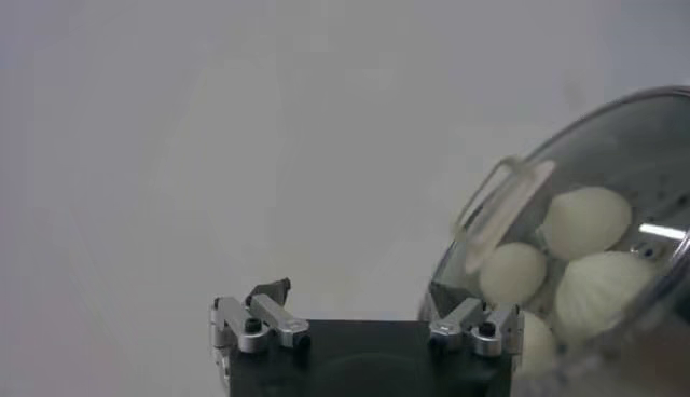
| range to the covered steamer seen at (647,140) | 32.8 centimetres |
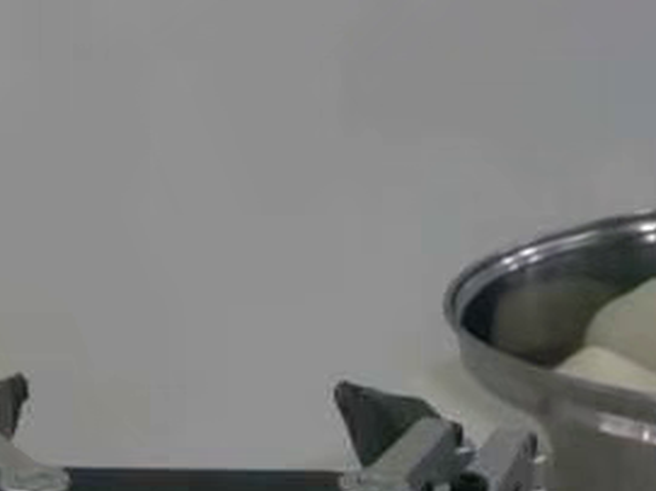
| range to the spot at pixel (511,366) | 32.3 centimetres |
